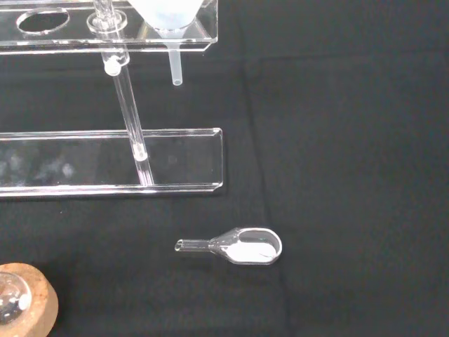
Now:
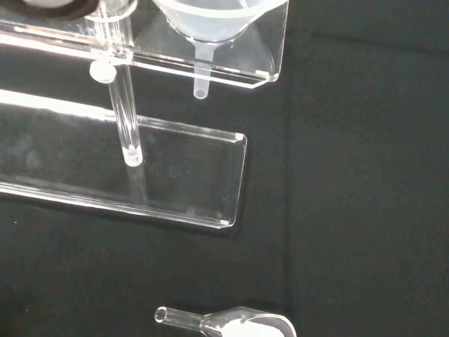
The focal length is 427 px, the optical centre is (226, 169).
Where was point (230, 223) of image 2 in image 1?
[219, 183]
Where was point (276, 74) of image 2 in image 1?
[216, 38]
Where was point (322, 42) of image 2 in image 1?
[267, 63]
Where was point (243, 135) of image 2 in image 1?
[218, 129]
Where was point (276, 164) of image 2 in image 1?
[248, 143]
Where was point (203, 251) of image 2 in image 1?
[203, 206]
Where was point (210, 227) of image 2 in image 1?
[205, 191]
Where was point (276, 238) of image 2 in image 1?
[256, 189]
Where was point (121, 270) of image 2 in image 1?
[144, 227]
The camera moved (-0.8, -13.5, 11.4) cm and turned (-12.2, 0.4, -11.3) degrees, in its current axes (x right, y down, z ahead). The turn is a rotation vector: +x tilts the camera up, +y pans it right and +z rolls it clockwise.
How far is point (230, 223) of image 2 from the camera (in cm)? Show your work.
Match in image 1: (219, 183)
Lens distortion: small
Corrected for the turn = (219, 183) rotated by (12.2, -0.4, 11.3) degrees = (222, 90)
Shift in y = 90 - 223 = -133 px
Pixels from centre = 90 - 169 = -79 px
Depth = (focal length × move down - pixels from centre × move ahead) / shift = (427 × (-13.5) - (-79) × 11.4) / (-133) = (-5764.5 - (-900.6)) / (-133) = -4863.9 / (-133) = 36.6 cm
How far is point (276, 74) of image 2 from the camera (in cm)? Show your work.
Match in image 1: (216, 38)
Lens distortion: small
Corrected for the turn = (216, 38) rotated by (12.2, -0.4, 11.3) degrees = (250, -69)
Shift in y = -69 - 74 = -143 px
Pixels from centre = -69 - 169 = -238 px
Depth = (focal length × move down - pixels from centre × move ahead) / shift = (427 × (-13.5) - (-238) × 11.4) / (-143) = (-5764.5 - (-2713.2)) / (-143) = -3051.3 / (-143) = 21.3 cm
